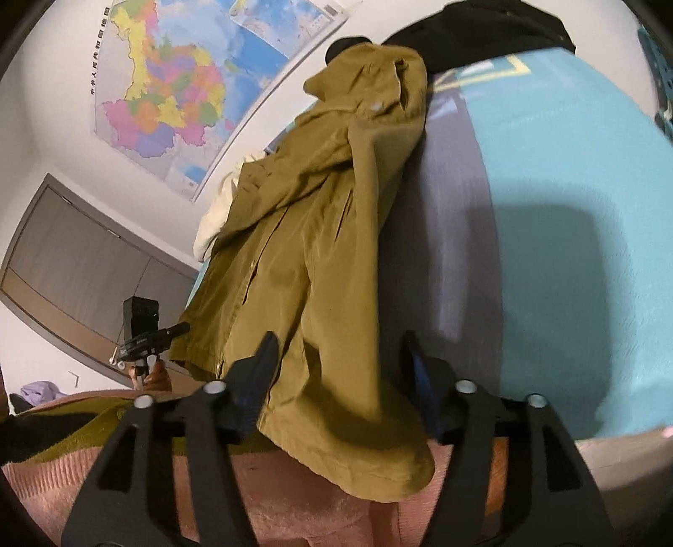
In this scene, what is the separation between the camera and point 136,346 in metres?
0.34

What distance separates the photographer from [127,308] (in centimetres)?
39.4

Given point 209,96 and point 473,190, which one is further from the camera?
point 209,96

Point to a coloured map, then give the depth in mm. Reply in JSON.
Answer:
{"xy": [176, 84], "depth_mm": 434}

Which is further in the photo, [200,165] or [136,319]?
[200,165]

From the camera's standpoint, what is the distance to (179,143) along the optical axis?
63.5 centimetres

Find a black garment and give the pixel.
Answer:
(475, 30)

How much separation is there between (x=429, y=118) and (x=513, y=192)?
0.14 metres

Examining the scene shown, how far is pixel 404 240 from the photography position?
15.8cm

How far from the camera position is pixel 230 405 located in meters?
0.07

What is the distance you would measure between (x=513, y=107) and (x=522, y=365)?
0.18 meters

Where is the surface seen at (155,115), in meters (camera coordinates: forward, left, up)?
(0.523, 0.550, 0.470)

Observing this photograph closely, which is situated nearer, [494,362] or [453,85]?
[494,362]

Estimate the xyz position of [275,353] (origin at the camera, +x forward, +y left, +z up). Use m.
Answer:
(0.102, 0.026, -0.034)

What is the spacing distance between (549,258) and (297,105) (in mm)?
583

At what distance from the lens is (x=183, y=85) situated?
1.435 ft

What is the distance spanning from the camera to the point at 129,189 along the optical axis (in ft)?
2.96

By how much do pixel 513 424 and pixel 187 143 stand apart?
2.945 feet

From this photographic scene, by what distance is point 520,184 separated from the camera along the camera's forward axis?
0.360 feet
